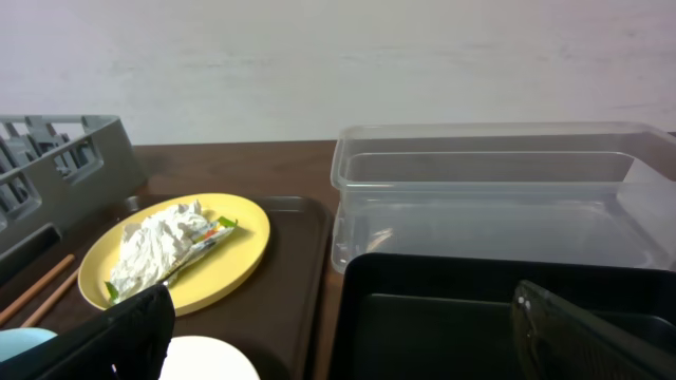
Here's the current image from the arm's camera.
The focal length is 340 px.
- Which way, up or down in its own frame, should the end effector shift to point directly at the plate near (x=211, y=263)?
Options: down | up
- down
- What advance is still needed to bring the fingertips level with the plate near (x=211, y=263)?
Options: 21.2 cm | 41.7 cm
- 21.2 cm
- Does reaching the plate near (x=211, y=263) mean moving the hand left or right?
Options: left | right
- left
